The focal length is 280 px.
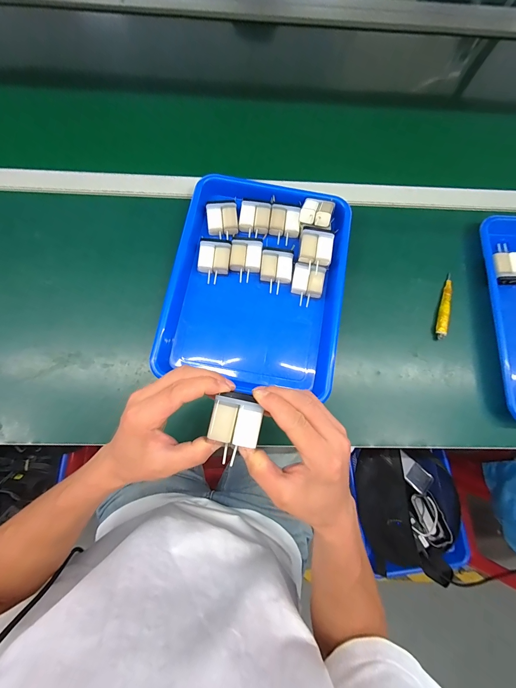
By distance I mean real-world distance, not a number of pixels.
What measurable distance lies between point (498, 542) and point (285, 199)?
118.7cm

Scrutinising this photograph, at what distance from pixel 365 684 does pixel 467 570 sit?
42.25 inches

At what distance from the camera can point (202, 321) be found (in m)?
0.417

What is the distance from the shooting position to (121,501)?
1.637 ft

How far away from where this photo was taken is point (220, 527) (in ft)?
1.351

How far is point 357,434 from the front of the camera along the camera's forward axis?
1.313 feet

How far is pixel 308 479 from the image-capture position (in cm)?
23.8

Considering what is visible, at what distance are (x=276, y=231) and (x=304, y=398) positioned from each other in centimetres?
28.9

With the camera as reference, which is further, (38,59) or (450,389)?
(38,59)

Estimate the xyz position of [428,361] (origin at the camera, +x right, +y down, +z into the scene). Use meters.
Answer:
(0.268, 0.027, 0.440)

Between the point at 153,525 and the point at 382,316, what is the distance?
45.0 cm

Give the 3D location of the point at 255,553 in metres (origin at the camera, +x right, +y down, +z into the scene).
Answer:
(-0.004, 0.293, 0.392)

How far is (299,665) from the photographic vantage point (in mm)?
255

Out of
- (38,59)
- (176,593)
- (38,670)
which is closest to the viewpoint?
(38,670)

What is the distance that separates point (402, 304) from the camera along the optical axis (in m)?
0.452

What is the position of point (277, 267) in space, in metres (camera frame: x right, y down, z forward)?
(0.029, -0.115, 0.421)

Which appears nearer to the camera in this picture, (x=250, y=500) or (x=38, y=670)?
(x=38, y=670)

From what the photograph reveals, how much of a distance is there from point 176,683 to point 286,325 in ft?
1.205

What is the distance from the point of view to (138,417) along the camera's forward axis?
0.783 ft

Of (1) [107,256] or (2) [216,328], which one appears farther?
(1) [107,256]

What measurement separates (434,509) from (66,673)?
2.364ft

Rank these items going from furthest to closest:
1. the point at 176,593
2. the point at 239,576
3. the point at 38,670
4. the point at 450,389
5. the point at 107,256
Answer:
the point at 107,256
the point at 450,389
the point at 239,576
the point at 176,593
the point at 38,670

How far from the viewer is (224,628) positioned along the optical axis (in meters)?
0.259
